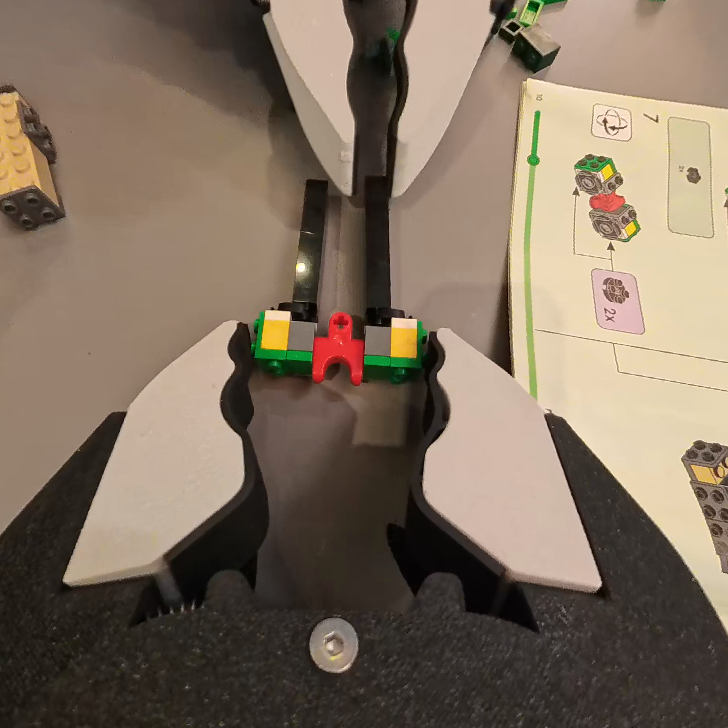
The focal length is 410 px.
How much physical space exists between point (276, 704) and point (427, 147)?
147 mm

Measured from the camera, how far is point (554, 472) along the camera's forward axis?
7.9 cm

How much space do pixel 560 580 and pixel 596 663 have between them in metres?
0.011

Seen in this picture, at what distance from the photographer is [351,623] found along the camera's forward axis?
0.170ft

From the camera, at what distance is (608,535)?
2.72 inches

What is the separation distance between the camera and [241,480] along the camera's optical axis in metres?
0.073

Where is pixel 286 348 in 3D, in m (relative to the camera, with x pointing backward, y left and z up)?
(-0.124, 0.024, 0.005)

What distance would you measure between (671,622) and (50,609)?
3.30 inches

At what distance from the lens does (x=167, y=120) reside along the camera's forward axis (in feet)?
0.544

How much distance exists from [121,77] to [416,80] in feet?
0.438

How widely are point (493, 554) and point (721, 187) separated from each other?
18.9 cm

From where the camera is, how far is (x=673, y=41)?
0.624ft

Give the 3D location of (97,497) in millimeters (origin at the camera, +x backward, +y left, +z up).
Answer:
(-69, 46, -23)

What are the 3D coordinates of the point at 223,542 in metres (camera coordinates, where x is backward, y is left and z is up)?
(-0.067, 0.023, -0.029)

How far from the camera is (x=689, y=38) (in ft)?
0.628

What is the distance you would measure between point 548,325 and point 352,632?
0.405 feet

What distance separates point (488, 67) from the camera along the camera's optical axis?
0.182 meters

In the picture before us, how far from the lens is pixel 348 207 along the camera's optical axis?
16.0cm
